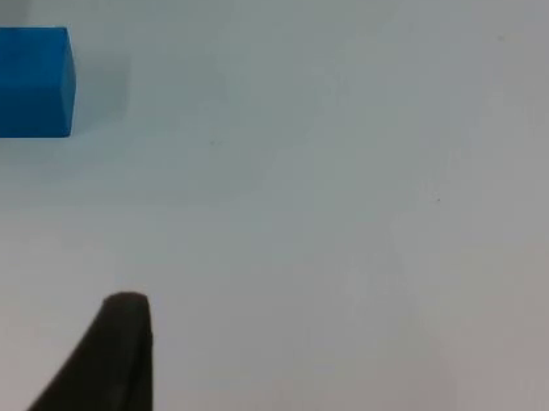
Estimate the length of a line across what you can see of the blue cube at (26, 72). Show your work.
True size ≈ 6.8 cm
Edge pixels: (26, 26), (26, 137)
Size in the image = 137 - 26 = 111 px
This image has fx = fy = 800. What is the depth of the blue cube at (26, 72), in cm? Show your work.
Distance from the camera = focal length * true size / size in the image = 800 * 6.8 / 111 = 49.0 cm
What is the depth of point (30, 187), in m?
0.477
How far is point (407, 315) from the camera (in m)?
0.422
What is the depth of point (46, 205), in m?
0.468
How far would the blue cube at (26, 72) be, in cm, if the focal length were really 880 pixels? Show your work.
Distance from the camera = focal length * true size / size in the image = 880 * 6.8 / 111 = 53.9 cm
